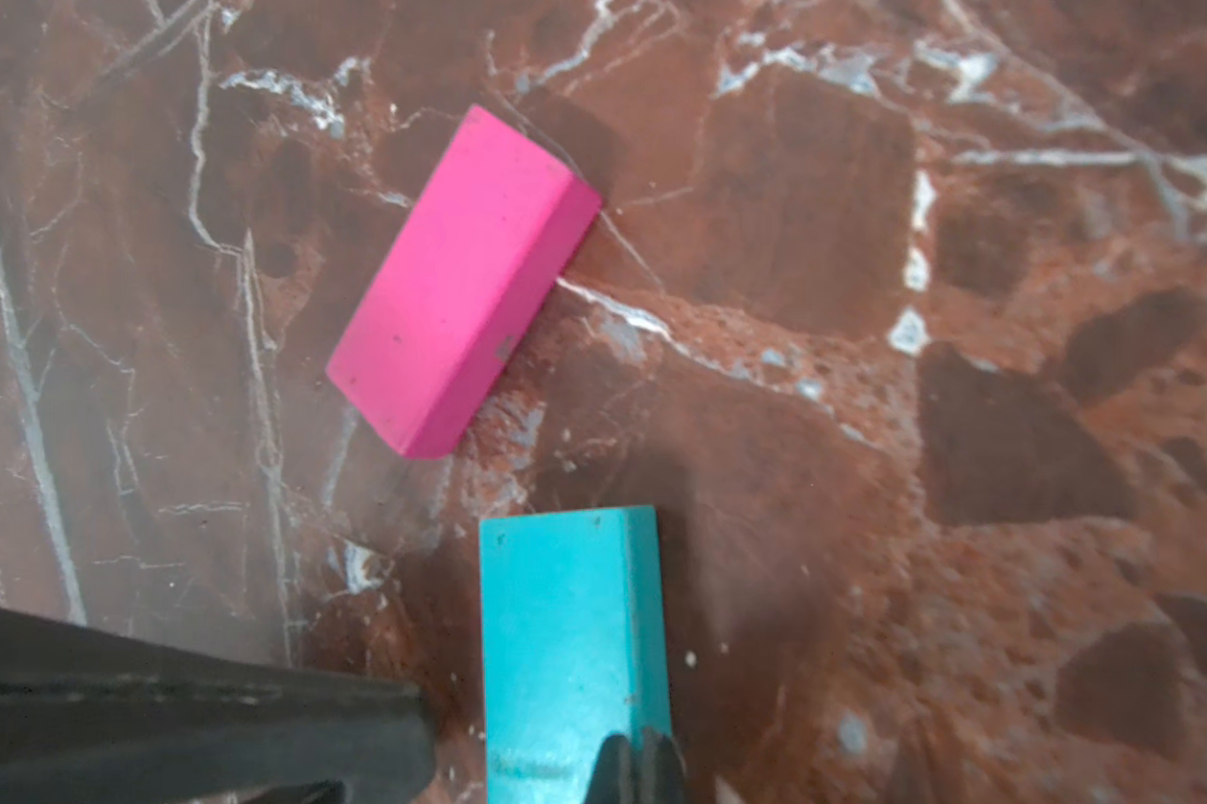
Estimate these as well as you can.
What is the maximum extent of the magenta rectangular block near (459, 281)? Reply in plain English.
Answer: The real-world length of the magenta rectangular block near (459, 281) comes to approximately 60 mm.
How wide does the magenta rectangular block near (459, 281) measure? Reply in plain English.
Answer: To grasp the magenta rectangular block near (459, 281), the gripper must open about 32 mm.
Estimate, in the real 3D scene, the distance from the magenta rectangular block near (459, 281) to the teal rectangular building block near (569, 609). Reply in plain English.
Answer: Going straight from the magenta rectangular block near (459, 281) to the teal rectangular building block near (569, 609) covers 60 mm.
How far is the teal rectangular building block near (569, 609) from where the picture was taken? Reply in plain English.
Answer: From the lens, the teal rectangular building block near (569, 609) is about 105 mm away.
